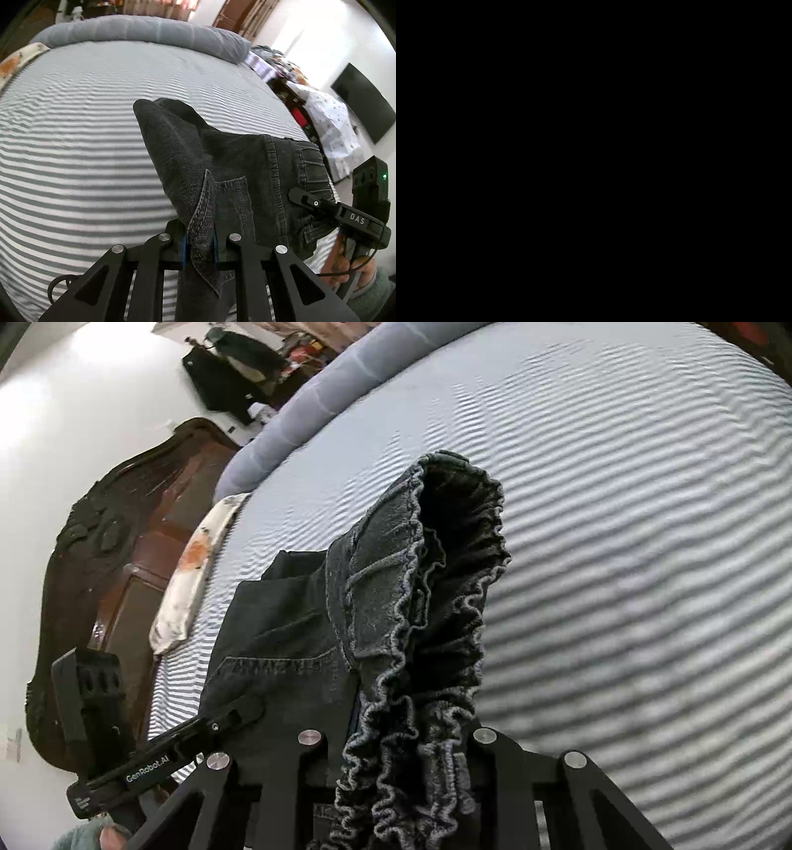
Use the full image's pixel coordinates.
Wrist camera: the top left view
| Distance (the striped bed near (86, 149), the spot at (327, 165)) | 70 in |
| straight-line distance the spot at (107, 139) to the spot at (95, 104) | 4 in |
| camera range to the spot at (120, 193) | 8 in |
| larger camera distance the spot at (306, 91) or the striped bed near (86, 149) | the spot at (306, 91) |
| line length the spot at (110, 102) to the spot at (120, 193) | 9 in |
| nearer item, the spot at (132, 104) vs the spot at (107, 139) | the spot at (107, 139) |
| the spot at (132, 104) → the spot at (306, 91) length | 71 in |
